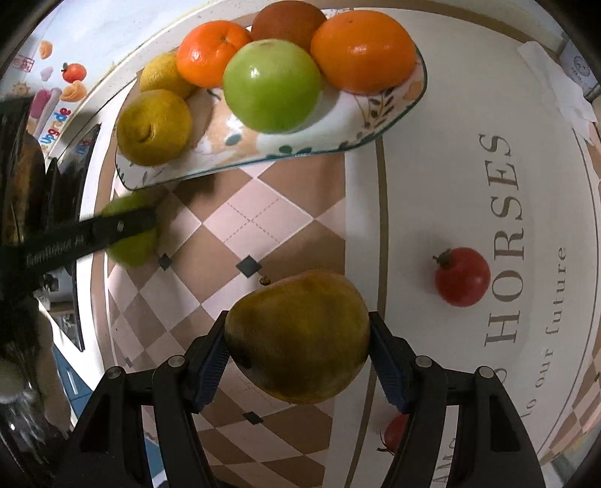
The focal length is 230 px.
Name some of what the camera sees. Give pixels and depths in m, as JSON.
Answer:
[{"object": "brownish pear", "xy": [297, 336], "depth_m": 0.075}, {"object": "bench", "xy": [432, 169], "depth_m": 0.116}]

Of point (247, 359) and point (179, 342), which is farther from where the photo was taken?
point (179, 342)

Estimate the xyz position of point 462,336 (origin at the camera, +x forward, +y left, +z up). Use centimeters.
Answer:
(10.8, -9.8, -4.9)

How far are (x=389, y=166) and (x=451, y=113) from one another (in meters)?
0.068

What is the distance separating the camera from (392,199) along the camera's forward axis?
12.3cm

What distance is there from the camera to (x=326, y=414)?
0.425 ft

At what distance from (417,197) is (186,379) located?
0.141m

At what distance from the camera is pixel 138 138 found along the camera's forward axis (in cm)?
11.1

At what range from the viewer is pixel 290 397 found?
7.9cm

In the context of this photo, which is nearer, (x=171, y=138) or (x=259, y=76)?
(x=259, y=76)

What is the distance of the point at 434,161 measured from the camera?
115mm

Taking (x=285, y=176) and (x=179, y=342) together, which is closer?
(x=285, y=176)

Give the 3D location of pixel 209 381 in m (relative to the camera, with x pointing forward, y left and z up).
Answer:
(0.071, 0.033, -0.046)

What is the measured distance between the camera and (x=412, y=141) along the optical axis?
0.119 meters

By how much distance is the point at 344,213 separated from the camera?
0.131 metres

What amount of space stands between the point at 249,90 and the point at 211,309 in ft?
0.459

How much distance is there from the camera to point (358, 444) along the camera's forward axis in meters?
0.122

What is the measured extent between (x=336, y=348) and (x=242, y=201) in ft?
0.370
